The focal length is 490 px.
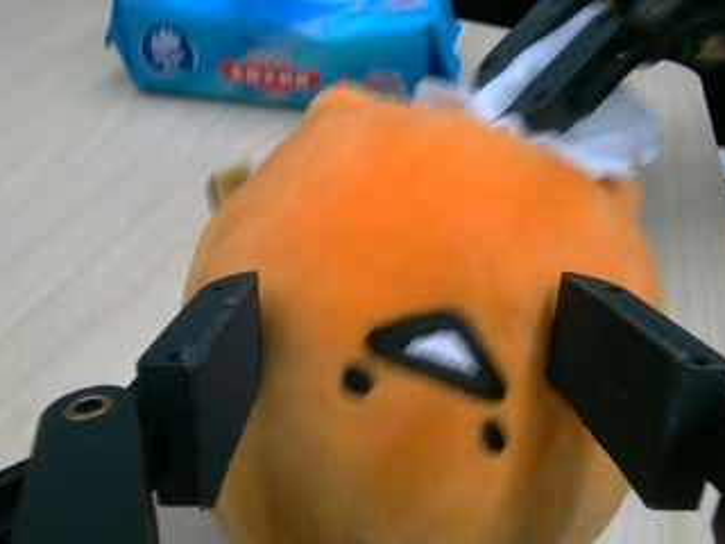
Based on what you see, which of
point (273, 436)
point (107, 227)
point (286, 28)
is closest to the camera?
point (273, 436)

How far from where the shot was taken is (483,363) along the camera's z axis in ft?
0.285

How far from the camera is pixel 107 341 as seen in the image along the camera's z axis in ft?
0.626

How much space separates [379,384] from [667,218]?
0.239m

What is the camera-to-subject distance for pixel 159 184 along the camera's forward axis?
0.257 m

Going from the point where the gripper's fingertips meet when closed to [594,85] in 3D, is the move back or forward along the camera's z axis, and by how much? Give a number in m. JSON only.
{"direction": "forward", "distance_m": 0.025}

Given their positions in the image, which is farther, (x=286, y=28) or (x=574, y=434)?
(x=286, y=28)

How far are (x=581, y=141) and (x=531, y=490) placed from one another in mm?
105

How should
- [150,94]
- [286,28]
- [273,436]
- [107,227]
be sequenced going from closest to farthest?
[273,436], [107,227], [286,28], [150,94]

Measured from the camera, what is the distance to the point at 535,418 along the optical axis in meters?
0.088

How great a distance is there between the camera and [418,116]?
0.106 m

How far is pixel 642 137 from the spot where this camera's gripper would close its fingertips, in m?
0.096

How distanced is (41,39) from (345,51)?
0.251m

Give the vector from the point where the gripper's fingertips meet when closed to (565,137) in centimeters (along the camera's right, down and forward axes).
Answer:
(5.1, -4.8, 3.4)

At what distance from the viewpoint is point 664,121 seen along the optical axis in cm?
32.9

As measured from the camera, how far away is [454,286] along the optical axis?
90 mm

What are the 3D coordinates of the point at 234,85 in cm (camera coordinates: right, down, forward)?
(-7.8, -11.3, 29.8)

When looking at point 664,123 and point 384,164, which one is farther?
point 664,123

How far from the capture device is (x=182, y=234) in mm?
233

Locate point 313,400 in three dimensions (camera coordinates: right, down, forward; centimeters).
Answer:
(-0.9, 2.3, 8.7)

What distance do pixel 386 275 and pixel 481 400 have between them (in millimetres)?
28

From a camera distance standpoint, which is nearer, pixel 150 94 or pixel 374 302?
pixel 374 302

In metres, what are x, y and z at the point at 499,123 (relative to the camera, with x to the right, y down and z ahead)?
(0.038, -0.042, 0.138)

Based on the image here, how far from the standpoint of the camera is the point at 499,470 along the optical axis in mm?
84

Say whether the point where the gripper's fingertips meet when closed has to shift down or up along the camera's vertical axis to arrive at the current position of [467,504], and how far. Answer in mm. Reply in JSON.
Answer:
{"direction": "down", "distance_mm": 31}

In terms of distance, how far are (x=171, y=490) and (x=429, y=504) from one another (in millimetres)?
41
